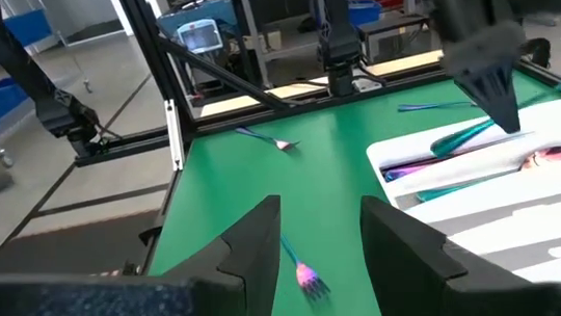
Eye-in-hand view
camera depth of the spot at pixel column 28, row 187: 2.7 m
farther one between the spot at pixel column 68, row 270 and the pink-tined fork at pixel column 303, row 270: the spot at pixel column 68, row 270
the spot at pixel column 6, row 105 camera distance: 3.6 m
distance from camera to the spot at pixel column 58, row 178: 2.7 m
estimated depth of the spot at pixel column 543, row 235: 0.4 m
